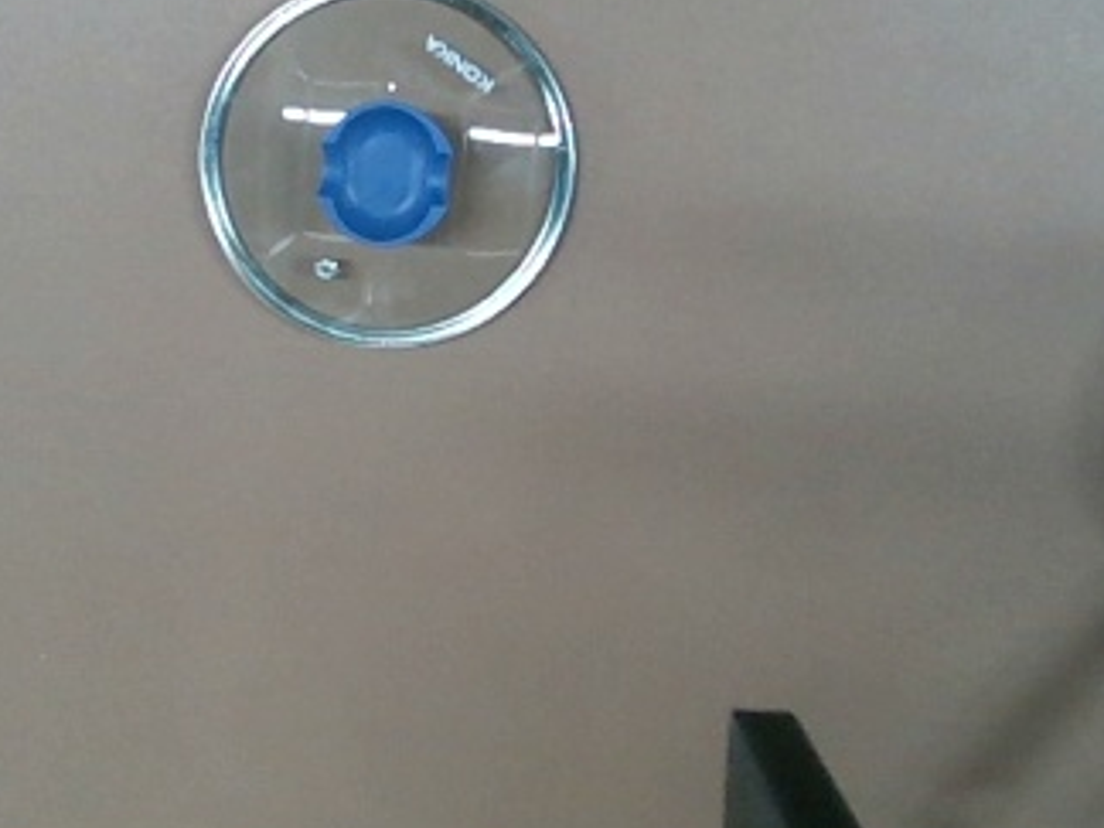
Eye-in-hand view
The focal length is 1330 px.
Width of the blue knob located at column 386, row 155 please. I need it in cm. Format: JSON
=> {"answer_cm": 5}
